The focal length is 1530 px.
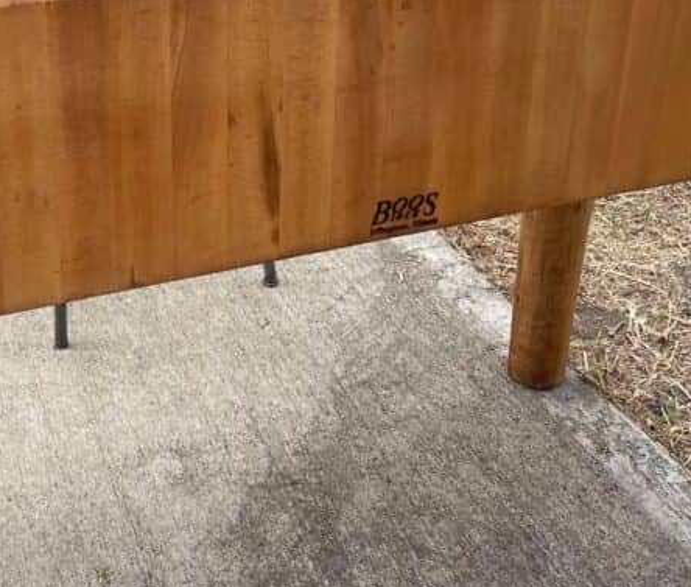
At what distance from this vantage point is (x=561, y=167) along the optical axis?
1.16 meters

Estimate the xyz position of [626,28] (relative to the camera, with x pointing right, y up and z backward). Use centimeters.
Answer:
(20, 19, -112)

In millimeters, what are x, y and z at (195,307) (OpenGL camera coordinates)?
(-207, -19, -2098)

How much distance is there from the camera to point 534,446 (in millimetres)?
1822

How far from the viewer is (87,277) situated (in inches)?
40.2

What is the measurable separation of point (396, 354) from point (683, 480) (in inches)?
16.4

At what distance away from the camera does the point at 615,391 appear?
1951 millimetres

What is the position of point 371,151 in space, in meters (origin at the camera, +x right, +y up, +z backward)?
(0.02, 0.10, -1.08)

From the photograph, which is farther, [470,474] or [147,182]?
[470,474]

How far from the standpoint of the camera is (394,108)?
1.07 meters

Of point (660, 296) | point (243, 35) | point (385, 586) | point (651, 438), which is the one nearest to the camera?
point (243, 35)

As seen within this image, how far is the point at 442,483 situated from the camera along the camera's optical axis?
1744 millimetres

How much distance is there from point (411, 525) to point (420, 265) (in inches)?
25.2

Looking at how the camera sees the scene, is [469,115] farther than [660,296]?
No

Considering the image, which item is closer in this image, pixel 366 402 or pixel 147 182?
pixel 147 182

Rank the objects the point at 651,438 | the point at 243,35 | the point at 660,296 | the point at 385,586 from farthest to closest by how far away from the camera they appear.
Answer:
the point at 660,296 > the point at 651,438 > the point at 385,586 > the point at 243,35

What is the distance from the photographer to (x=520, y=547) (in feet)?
5.39

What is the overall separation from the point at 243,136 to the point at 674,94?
0.35 meters

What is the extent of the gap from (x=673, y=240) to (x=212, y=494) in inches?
40.0

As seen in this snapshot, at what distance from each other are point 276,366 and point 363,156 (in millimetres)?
914

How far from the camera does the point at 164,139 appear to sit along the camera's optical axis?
3.28 feet

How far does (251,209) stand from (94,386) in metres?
0.90

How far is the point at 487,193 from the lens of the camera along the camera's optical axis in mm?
1137
